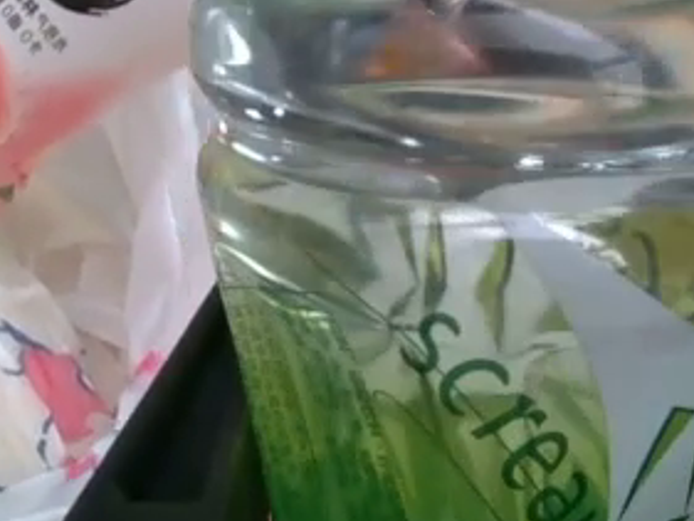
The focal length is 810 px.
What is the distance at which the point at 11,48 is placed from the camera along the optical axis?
0.926ft

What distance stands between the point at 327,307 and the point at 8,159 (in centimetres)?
25.7

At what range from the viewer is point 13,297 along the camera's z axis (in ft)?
1.20

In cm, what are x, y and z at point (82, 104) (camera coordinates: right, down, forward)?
(-9.2, -5.5, 29.8)

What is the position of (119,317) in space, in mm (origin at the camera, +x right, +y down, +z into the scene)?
(-104, 27, 387)

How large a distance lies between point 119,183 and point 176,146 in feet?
0.11

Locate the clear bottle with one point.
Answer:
[512, 144]

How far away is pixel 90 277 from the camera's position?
399 millimetres

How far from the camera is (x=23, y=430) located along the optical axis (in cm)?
31.8

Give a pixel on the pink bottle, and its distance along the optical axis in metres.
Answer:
[6,45], 0.282 metres

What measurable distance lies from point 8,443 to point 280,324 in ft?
0.86

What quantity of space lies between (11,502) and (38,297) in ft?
0.59

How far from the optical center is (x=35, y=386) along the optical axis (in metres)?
0.34

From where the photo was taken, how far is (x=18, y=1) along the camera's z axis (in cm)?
27.9

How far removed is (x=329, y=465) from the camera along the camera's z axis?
83 millimetres

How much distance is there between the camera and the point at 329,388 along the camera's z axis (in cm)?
7.8
